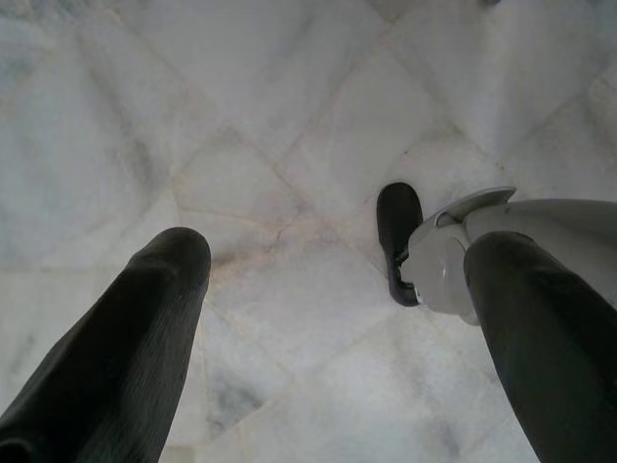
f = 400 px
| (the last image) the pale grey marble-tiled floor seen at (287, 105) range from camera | 61.1 centimetres |
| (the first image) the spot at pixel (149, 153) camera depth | 63.2 centimetres |
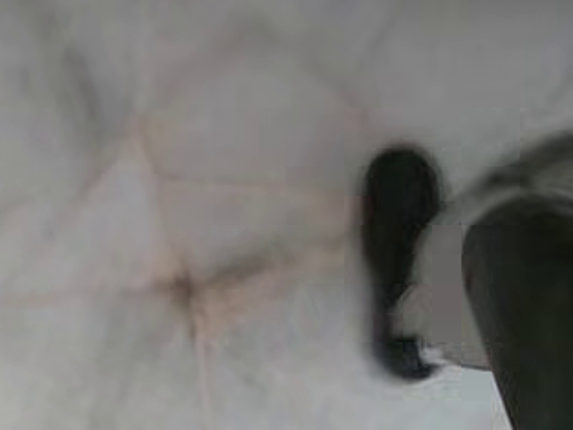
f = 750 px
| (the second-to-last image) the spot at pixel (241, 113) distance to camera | 61.7 centimetres |
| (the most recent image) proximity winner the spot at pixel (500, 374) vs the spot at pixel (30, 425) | the spot at pixel (500, 374) |
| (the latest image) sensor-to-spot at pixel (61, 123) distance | 60.1 centimetres |
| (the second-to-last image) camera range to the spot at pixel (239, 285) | 63.3 centimetres |
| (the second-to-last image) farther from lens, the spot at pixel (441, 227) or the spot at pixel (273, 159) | the spot at pixel (273, 159) |
